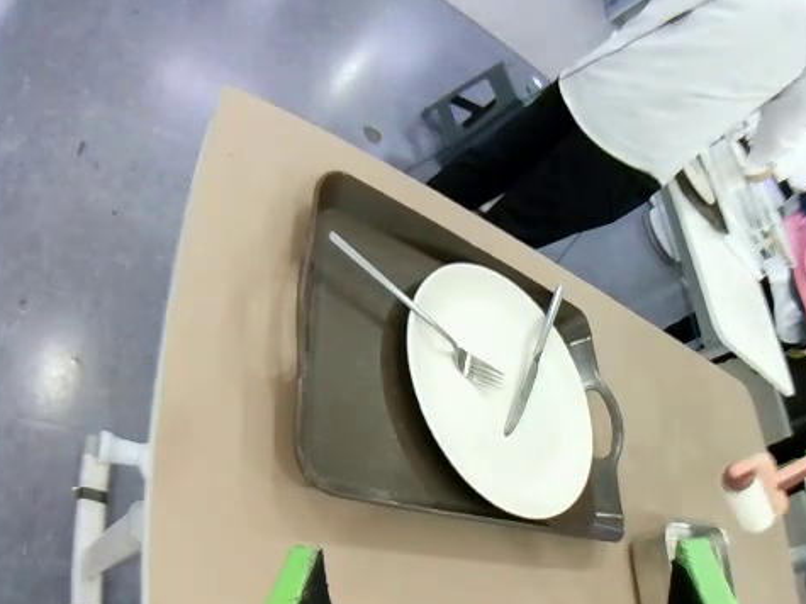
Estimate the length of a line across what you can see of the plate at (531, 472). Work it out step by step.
True size: about 25.0 cm
Opposite edges: (443, 269), (556, 514)
Size in pixels = sqrt((556 - 443)^2 + (514 - 269)^2) = 270 px
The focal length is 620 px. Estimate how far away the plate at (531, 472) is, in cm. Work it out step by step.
Distance = focal length * true size / size in pixels = 620 * 25.0 / 270 = 57.4 cm
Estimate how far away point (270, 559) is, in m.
0.364
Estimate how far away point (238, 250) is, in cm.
42.9
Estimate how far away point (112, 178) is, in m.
1.191
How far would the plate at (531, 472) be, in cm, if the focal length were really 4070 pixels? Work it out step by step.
Distance = focal length * true size / size in pixels = 4070 * 25.0 / 270 = 376.9 cm
